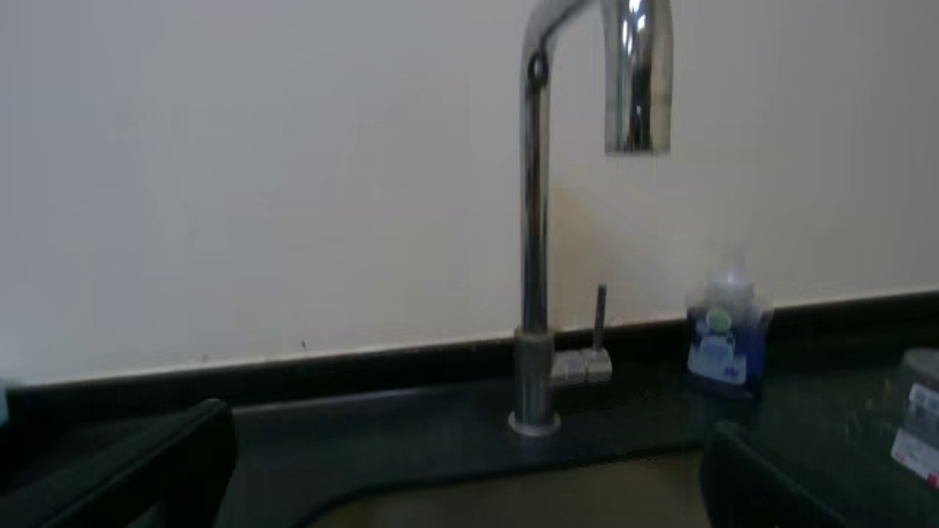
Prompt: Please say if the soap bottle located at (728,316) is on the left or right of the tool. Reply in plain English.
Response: To bring the tool in line with the soap bottle located at (728,316), nudge it right.

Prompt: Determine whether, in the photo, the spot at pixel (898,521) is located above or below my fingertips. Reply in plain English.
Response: The spot at pixel (898,521) appears below the fingertips in the photo.

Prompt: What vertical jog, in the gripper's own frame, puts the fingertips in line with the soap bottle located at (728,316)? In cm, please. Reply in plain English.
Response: For the arm to point straight at the soap bottle located at (728,316), its up/down shift in the gripper frame is 18.5cm down.

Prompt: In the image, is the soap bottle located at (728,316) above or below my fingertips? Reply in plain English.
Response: The soap bottle located at (728,316) appears above the fingertips in the image.

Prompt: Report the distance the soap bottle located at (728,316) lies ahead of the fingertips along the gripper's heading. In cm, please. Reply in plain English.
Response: The along-axis distance from the fingertips to the soap bottle located at (728,316) works out to 32.3cm.

